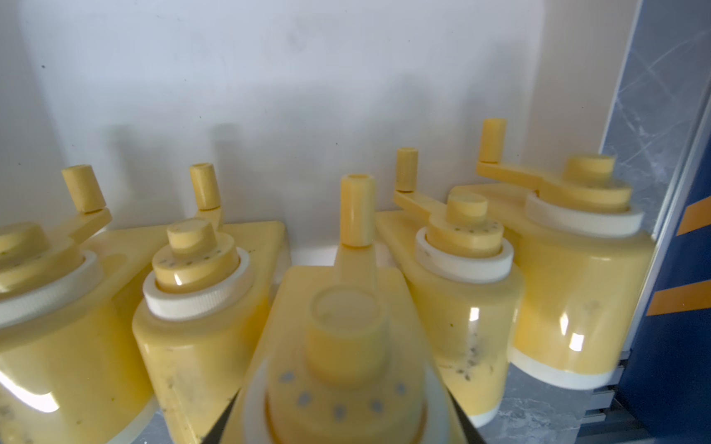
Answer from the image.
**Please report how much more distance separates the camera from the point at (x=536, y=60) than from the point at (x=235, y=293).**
~2.4 in.

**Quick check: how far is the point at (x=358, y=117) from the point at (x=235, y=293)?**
~4.1 in.

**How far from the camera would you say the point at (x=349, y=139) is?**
~6.0 in.

